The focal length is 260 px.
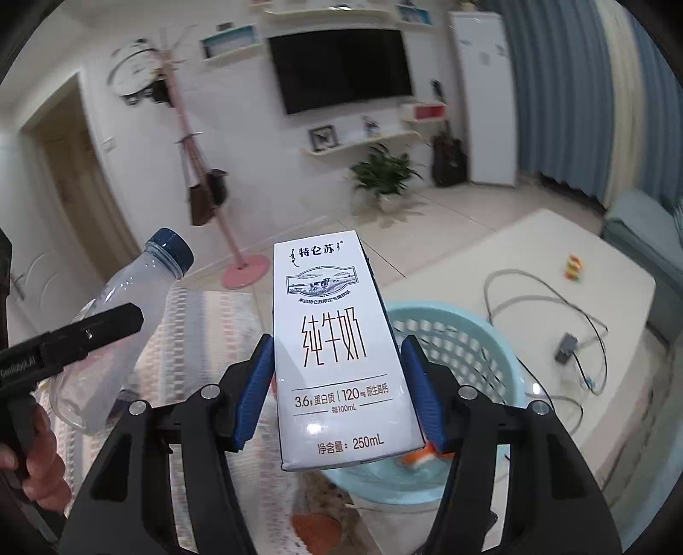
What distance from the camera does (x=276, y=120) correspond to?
1.52 m

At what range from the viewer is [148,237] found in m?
1.52

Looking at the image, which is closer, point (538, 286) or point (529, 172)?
point (538, 286)

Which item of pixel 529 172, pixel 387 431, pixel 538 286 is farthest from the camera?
pixel 529 172

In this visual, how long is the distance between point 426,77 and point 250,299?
7.820 ft

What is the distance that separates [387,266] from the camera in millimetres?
1505

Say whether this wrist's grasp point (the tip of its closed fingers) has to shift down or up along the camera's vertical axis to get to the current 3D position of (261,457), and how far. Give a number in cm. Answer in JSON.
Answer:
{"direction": "down", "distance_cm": 13.2}

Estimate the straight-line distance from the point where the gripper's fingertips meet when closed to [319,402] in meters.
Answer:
0.04

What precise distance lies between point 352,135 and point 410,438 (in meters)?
2.04

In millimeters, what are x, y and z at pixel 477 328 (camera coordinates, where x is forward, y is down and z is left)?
(305, 66, -178)

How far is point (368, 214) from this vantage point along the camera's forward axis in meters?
2.05

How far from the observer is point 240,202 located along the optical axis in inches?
67.59

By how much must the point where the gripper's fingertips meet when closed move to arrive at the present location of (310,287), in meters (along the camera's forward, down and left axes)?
(0.005, -0.032, 0.017)

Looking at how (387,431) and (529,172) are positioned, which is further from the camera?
(529,172)

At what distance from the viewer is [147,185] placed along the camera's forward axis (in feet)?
4.43

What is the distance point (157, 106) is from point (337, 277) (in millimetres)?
1890

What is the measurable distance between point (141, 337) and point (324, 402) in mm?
133

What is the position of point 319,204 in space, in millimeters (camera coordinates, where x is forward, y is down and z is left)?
(1962, -560, 170)

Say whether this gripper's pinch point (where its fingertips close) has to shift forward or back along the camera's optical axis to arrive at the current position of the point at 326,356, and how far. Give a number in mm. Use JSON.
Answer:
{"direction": "back", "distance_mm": 23}

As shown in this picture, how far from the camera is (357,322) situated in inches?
4.63

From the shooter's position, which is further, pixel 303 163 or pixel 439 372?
pixel 303 163

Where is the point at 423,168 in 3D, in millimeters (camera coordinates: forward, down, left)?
(2151, -988, -744)

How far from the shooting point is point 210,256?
181.6cm

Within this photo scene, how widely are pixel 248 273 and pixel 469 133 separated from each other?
215.2cm

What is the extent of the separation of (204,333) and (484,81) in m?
2.48

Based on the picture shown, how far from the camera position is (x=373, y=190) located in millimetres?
2053

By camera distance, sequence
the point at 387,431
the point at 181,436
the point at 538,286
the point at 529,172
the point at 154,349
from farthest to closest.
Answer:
the point at 529,172
the point at 538,286
the point at 154,349
the point at 387,431
the point at 181,436
